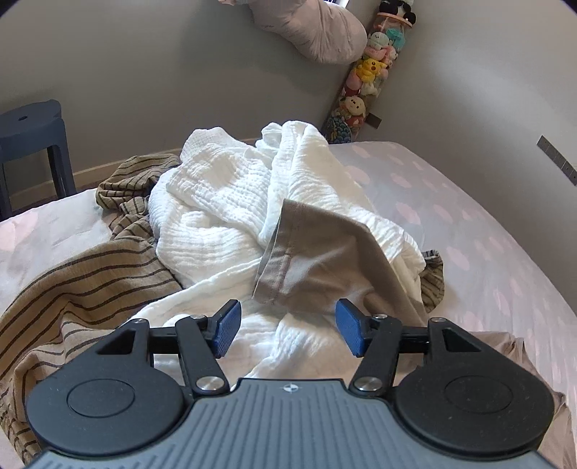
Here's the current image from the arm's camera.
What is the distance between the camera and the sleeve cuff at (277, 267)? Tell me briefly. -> It's about 0.210 meters away.
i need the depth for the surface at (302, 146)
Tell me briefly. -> It's roughly 0.289 meters from the lens.
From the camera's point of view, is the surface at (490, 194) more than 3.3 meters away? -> No.
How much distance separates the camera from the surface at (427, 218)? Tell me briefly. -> Looks like 0.587 meters.
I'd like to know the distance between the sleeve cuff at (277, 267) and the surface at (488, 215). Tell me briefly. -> They're about 1.098 meters apart.
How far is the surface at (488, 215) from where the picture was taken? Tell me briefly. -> The surface at (488, 215) sits about 0.901 meters away.
